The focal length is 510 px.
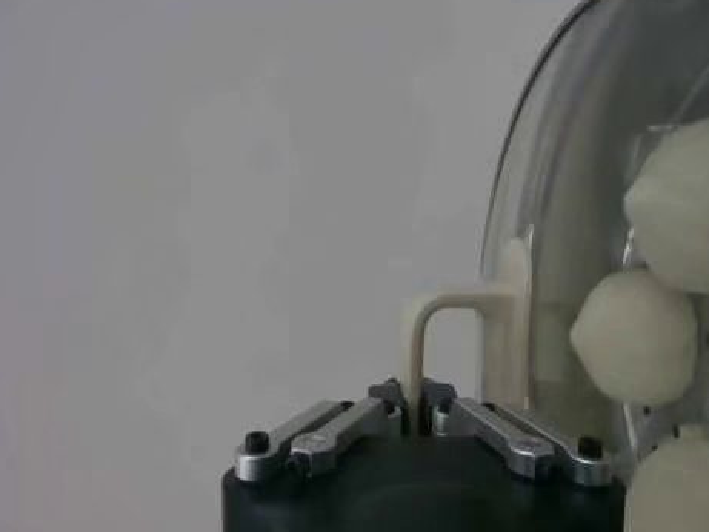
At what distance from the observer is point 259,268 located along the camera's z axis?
52.4cm

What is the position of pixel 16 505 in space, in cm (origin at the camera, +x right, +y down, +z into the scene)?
(-36.6, 25.9, 57.2)

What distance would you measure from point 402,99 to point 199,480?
45.0 cm

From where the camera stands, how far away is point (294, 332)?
1.731 feet

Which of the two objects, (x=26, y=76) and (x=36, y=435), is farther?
(x=36, y=435)

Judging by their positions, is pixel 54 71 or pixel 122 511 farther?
pixel 122 511

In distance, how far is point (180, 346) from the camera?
21.26 inches

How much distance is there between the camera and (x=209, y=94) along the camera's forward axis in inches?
20.03

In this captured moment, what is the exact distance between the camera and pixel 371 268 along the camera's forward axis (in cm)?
51.4

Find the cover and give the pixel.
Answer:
(572,179)

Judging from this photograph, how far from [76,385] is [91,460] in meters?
0.084

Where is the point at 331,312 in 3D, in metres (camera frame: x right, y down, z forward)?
(-0.022, 0.048, 0.522)

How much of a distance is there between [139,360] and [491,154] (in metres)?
0.420

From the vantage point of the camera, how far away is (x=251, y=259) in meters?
0.524

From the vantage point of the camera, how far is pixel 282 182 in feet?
1.685

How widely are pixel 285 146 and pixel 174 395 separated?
0.933 feet

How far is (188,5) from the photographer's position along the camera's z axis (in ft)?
1.608
